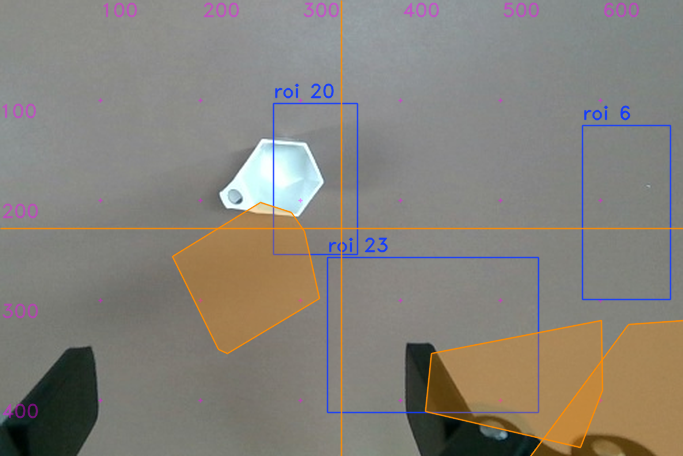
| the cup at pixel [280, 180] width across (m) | 0.085 |
